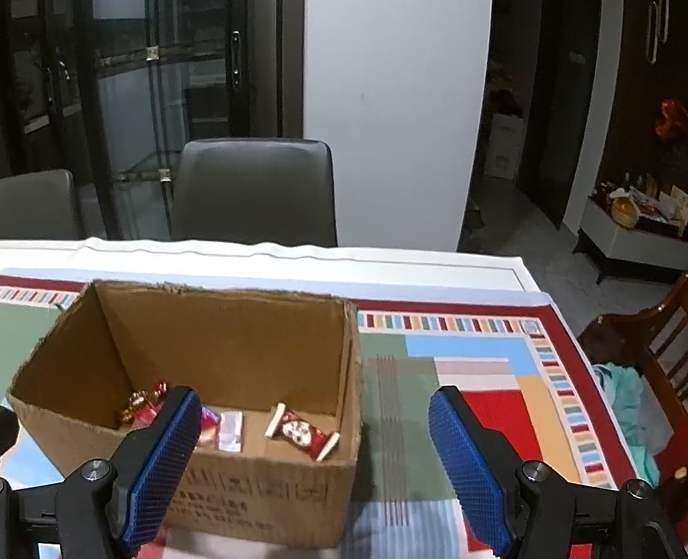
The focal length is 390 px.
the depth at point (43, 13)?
It's about 101.0 centimetres away.
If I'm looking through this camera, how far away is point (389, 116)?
The depth is 120.8 centimetres.
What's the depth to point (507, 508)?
6.7 centimetres, roughly.
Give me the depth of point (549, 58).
Maybe 252.0 centimetres.
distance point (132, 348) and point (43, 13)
Straight line: 174.6 centimetres.
